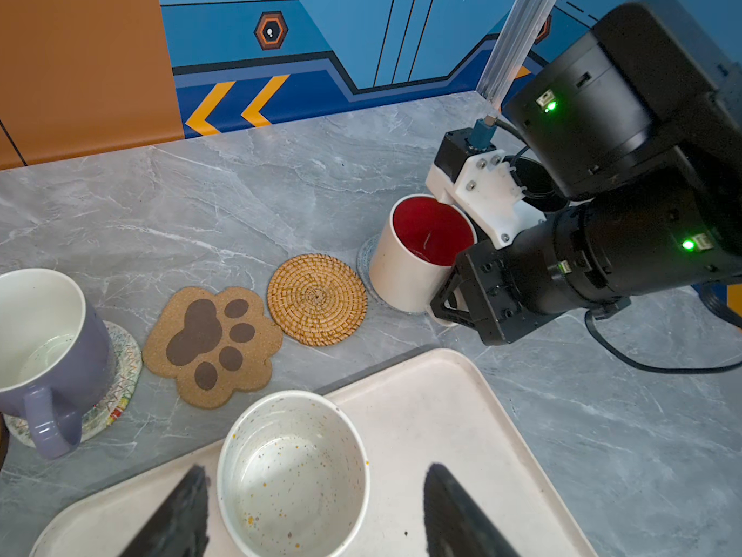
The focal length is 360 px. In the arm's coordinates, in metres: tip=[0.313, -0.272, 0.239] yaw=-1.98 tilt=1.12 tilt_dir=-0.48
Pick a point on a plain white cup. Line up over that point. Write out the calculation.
Plain white cup: pixel (292, 480)
Where the gripper would land: (271, 544)
Gap right in the picture ≈ 0.013 m
Gap up in the picture ≈ 0.040 m
Picture right, in the arm's axes = (cos(yaw), sin(yaw)) = (cos(-1.98), sin(-1.98)) = (-0.398, -0.917)
Picture up, in the arm's axes = (-sin(yaw), cos(yaw)) = (0.917, -0.398)
Move = gap right * picture right + gap up * picture up = 0.013 * (-0.398, -0.917) + 0.040 * (0.917, -0.398) = (0.032, -0.028) m
New position = tip + move = (0.313, -0.272) + (0.032, -0.028) = (0.345, -0.300) m
Distance to move = sqrt(0.032^2 + (-0.028)^2) = 0.043 m
Lined up already (within 0.02 m)? 0.043 >= 0.02, so no
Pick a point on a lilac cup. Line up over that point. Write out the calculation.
Lilac cup: pixel (22, 342)
Where the gripper would land: (271, 544)
Gap right in the picture ≈ -0.216 m
Gap up in the picture ≈ 0.129 m
Picture right, in the arm's axes = (cos(yaw), sin(yaw)) = (cos(-1.98), sin(-1.98)) = (-0.398, -0.917)
Picture up, in the arm's axes = (-sin(yaw), cos(yaw)) = (0.917, -0.398)
Move = gap right * picture right + gap up * picture up = -0.216 * (-0.398, -0.917) + 0.129 * (0.917, -0.398) = (0.204, 0.147) m
New position = tip + move = (0.313, -0.272) + (0.204, 0.147) = (0.517, -0.125) m
Distance to move = sqrt(0.204^2 + 0.147^2) = 0.251 m
Lined up already (within 0.02 m)? 0.251 >= 0.02, so no
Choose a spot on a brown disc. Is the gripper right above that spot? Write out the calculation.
Brown disc: pixel (317, 293)
Where the gripper would land: (271, 544)
Gap right in the picture ≈ 0.034 m
Gap up in the picture ≈ 0.209 m
Picture right, in the arm's axes = (cos(yaw), sin(yaw)) = (cos(-1.98), sin(-1.98)) = (-0.398, -0.917)
Picture up, in the arm's axes = (-sin(yaw), cos(yaw)) = (0.917, -0.398)
Move = gap right * picture right + gap up * picture up = 0.034 * (-0.398, -0.917) + 0.209 * (0.917, -0.398) = (0.178, -0.114) m
New position = tip + move = (0.313, -0.272) + (0.178, -0.114) = (0.491, -0.386) m
Distance to move = sqrt(0.178^2 + (-0.114)^2) = 0.211 m
Lined up (within 0.02 m)? 0.211 >= 0.02, so no
